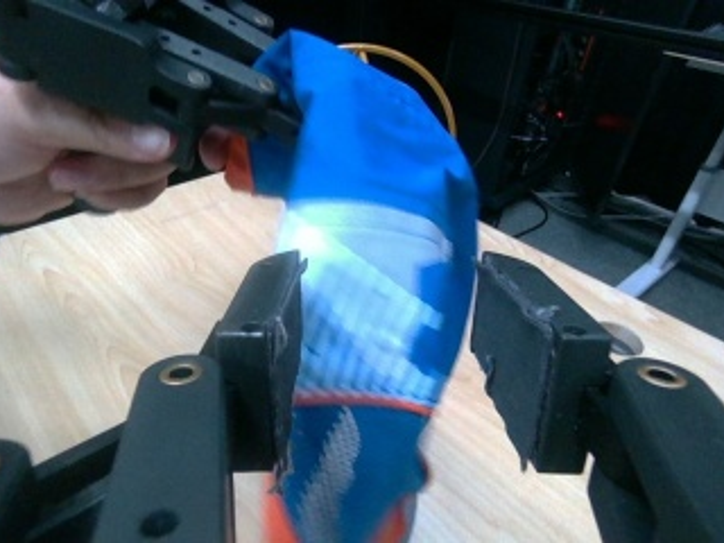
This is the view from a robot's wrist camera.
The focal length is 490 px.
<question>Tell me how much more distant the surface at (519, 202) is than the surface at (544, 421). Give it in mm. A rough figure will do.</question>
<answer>roughly 1971 millimetres</answer>
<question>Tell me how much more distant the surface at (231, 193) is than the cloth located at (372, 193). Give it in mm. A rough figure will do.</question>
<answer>roughly 540 millimetres</answer>
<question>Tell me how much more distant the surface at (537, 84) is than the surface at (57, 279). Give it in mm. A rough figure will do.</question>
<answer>roughly 1344 millimetres</answer>
